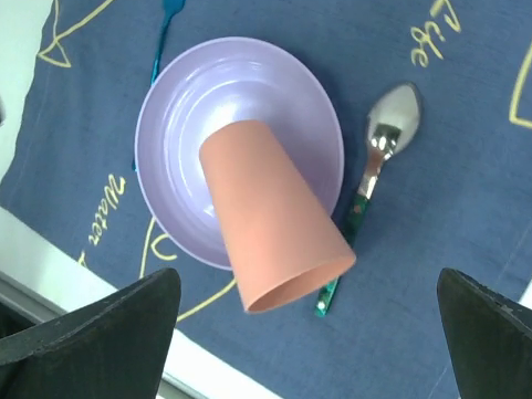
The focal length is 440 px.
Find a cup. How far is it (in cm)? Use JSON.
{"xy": [274, 219], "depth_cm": 29.2}
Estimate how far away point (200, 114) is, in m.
0.407
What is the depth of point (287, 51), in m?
0.374
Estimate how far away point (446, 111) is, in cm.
33.7
